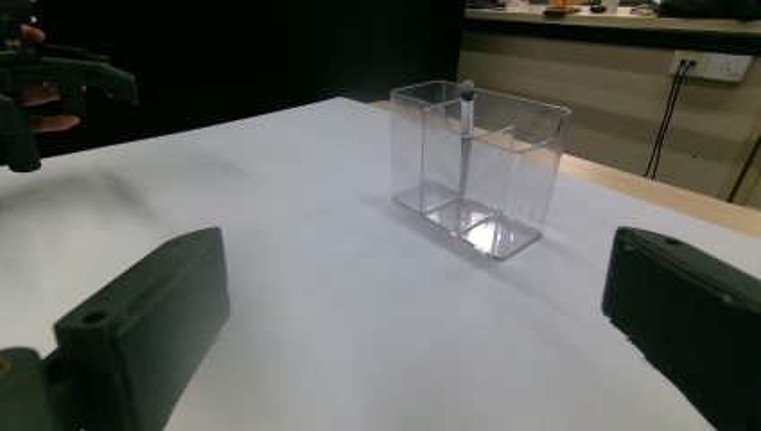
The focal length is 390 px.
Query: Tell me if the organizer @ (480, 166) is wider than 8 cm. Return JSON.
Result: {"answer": true}
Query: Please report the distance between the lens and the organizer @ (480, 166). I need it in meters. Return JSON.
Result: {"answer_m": 0.264}
